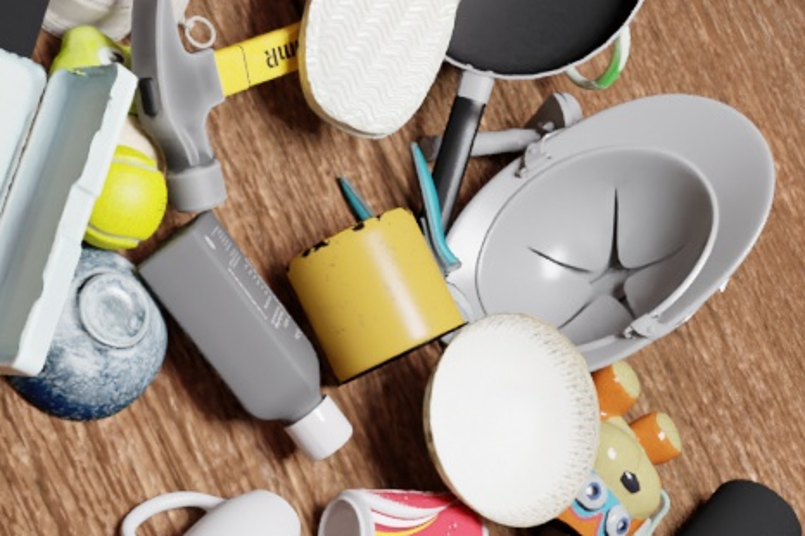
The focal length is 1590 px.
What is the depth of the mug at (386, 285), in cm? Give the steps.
Edges: (308, 324), (438, 261)
Physical size ≈ 10.0 cm
Size in pixels = sqrt((438 - 308)^2 + (324 - 261)^2) = 144 px
Distance = focal length * physical size / size in pixels = 1590 * 10.0 / 144 = 110.4 cm
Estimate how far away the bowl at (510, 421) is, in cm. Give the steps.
Edges: (510, 315), (510, 528)
Physical size ≈ 14.7 cm
Size in pixels = 528 - 315 = 213 px
Distance = focal length * physical size / size in pixels = 1590 * 14.7 / 213 = 109.7 cm
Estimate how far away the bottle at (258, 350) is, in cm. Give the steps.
Edges: (171, 235), (335, 453)
Physical size ≈ 17.7 cm
Size in pixels = sqrt((335 - 171)^2 + (453 - 235)^2) = 273 px
Distance = focal length * physical size / size in pixels = 1590 * 17.7 / 273 = 103.1 cm
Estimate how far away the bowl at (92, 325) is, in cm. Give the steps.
Edges: (132, 264), (45, 413)
Physical size ≈ 10.7 cm
Size in pixels = sqrt((132 - 45)^2 + (413 - 264)^2) = 173 px
Distance = focal length * physical size / size in pixels = 1590 * 10.7 / 173 = 98.3 cm
